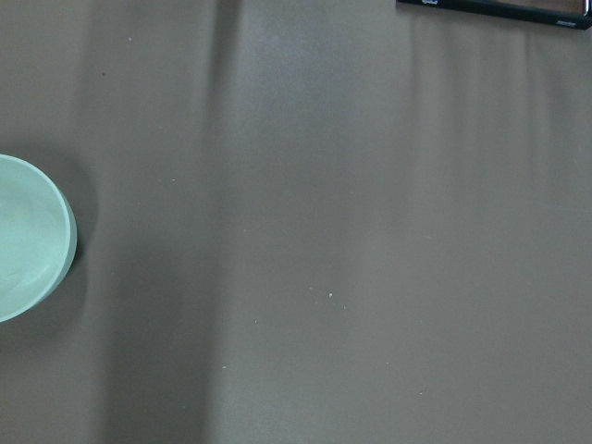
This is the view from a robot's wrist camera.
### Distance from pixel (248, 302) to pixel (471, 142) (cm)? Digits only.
26.9

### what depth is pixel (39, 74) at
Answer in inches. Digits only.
16.1

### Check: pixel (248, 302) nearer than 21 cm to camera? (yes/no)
No

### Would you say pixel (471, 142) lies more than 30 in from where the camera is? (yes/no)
No

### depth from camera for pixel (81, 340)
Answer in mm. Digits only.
378

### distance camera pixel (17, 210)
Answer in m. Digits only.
0.387

